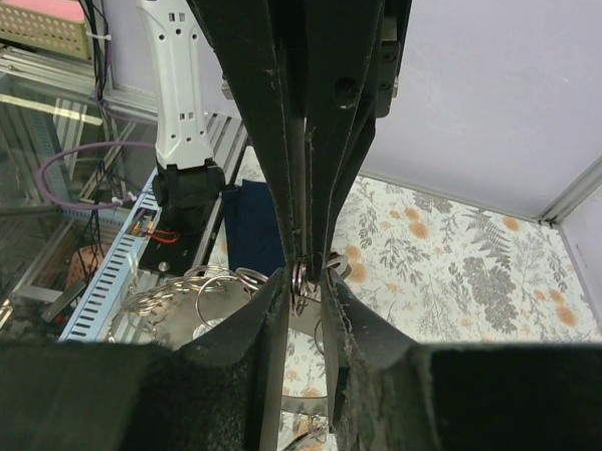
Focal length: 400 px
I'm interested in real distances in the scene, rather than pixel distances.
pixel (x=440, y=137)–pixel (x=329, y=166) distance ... 29.1 inches
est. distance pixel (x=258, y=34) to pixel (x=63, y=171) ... 26.0 inches
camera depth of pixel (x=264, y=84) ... 4.8 inches
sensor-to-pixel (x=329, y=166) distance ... 5.4 inches
